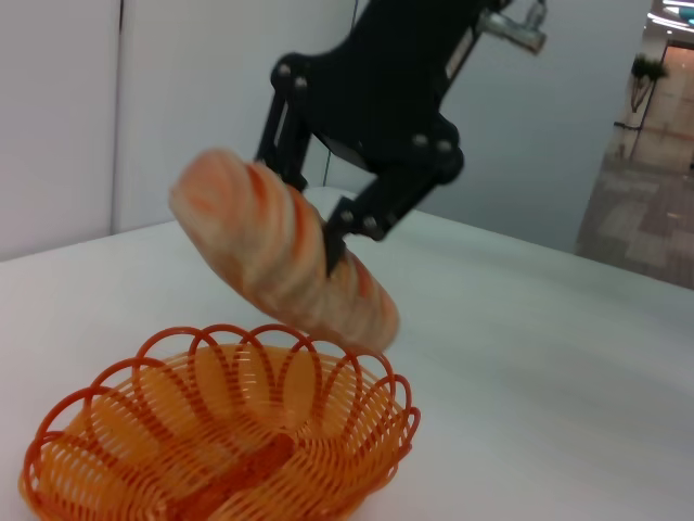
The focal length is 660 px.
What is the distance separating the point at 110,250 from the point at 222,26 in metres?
0.237

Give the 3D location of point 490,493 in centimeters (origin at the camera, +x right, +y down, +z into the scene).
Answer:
(7.4, 11.4, 32.9)

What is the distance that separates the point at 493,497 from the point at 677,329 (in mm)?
362

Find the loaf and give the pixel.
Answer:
(283, 255)

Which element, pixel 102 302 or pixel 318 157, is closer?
pixel 102 302

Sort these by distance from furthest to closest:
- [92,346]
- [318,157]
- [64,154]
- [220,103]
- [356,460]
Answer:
1. [318,157]
2. [220,103]
3. [64,154]
4. [92,346]
5. [356,460]

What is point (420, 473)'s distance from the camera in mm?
334

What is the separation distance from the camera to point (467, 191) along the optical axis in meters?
0.842

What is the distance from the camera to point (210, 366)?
0.324m

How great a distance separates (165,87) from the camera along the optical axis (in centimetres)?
57.9

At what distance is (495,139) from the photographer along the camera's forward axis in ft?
2.671

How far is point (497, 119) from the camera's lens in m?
0.807

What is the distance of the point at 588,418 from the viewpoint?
417 millimetres

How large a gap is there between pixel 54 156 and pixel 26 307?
0.132m

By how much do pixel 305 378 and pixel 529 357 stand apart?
221 mm

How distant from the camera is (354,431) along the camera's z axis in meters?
0.313

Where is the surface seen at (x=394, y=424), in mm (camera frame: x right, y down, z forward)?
(24, 72, 297)

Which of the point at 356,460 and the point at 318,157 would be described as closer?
the point at 356,460
